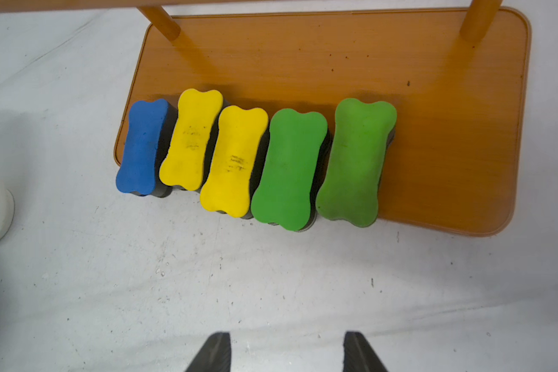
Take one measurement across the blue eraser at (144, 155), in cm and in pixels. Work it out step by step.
True size ≈ 7.0 cm
Endpoints: (142, 195), (149, 101)
Apparent size = √((149 - 142)² + (195 - 101)²) = 94 px
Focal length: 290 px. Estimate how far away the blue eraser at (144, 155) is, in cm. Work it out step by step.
Distance = focal length × true size / apparent size = 290 × 7.0 / 94 = 21.6 cm
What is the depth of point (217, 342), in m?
0.086
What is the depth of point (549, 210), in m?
0.164
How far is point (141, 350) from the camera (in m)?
0.220
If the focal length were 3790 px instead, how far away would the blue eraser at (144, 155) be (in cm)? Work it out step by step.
Distance = focal length × true size / apparent size = 3790 × 7.0 / 94 = 282.2 cm
